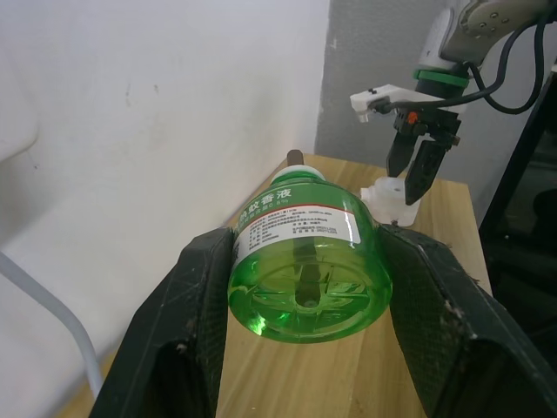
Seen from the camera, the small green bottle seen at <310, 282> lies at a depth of 8.5 cm.
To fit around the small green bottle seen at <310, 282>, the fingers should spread 3.8 cm.
